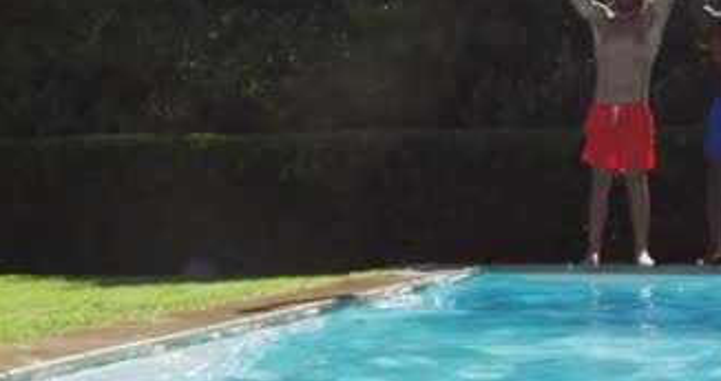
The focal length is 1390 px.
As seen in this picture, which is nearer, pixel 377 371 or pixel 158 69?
pixel 377 371

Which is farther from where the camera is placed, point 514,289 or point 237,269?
point 237,269

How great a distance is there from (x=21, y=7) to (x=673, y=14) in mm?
9793

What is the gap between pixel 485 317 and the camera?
895 centimetres

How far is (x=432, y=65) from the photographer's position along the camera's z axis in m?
17.6

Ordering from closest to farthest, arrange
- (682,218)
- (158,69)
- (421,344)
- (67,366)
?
1. (67,366)
2. (421,344)
3. (682,218)
4. (158,69)

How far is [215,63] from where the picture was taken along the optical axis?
20.6 metres

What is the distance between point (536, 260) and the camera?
47.6ft

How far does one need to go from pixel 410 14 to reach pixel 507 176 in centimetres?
404

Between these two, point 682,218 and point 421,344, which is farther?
point 682,218

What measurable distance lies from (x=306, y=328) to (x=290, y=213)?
7224mm

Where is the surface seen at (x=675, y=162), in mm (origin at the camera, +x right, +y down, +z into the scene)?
(3147, -278, 14121)

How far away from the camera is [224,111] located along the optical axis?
19173 mm

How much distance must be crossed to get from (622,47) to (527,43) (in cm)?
521

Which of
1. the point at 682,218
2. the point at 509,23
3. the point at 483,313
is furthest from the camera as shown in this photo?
the point at 509,23

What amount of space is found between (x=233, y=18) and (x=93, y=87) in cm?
475

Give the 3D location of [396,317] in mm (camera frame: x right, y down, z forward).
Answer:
(229, 804, 8840)

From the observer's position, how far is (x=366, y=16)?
62.1 ft

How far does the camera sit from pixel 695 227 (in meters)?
14.2

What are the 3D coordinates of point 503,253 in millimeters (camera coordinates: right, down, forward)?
(1477, 654, 14570)

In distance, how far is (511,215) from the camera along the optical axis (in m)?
14.4

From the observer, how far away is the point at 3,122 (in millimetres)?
18687

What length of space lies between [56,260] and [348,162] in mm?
3639
